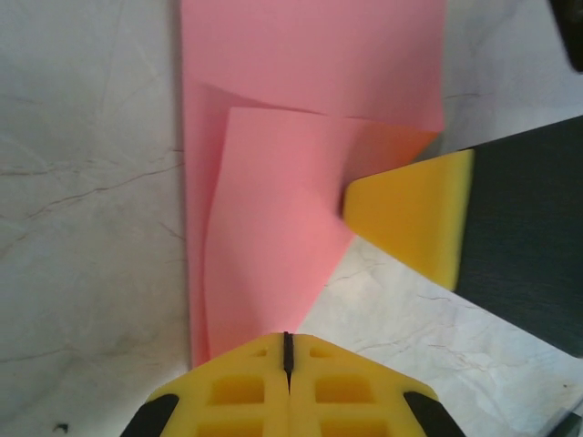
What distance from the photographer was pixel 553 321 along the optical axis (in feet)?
0.26

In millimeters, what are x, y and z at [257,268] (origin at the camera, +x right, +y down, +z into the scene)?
(-8, 14, 102)

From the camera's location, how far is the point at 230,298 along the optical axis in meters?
0.10

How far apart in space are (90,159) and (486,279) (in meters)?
0.09

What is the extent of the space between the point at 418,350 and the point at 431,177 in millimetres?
109

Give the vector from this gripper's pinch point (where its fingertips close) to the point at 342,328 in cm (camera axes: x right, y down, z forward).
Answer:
(2.0, 0.4, 3.8)

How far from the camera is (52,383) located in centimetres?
7.7

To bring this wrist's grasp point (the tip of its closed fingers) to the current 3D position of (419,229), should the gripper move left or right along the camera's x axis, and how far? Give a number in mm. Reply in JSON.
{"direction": "right", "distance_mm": 33}

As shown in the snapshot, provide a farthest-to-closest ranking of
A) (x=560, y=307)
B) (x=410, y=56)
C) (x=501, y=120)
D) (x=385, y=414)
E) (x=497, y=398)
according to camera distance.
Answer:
(x=497, y=398)
(x=501, y=120)
(x=410, y=56)
(x=560, y=307)
(x=385, y=414)

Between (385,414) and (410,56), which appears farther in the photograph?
(410,56)

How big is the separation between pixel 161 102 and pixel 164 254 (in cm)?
3.5

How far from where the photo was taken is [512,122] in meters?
0.18

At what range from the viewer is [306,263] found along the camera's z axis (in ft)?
0.37

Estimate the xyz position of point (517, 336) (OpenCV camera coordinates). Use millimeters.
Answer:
(160, 81, 244)

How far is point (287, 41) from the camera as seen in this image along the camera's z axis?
0.306 feet

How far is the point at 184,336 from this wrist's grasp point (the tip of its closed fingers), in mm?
28

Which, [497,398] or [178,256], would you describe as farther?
[497,398]

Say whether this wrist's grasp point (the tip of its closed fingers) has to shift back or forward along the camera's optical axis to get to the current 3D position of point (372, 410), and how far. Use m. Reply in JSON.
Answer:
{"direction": "back", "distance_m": 0.034}

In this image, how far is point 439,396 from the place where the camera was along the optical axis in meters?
0.19

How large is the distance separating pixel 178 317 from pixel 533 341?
0.29m

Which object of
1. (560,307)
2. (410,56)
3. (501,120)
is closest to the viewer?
(560,307)

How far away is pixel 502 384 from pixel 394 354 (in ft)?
0.49

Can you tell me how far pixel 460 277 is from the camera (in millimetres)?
87

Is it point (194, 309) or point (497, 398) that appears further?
point (497, 398)

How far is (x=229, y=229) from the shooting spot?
9.5cm

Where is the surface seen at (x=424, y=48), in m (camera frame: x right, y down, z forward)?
(0.049, -0.061, 0.125)

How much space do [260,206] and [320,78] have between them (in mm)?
40
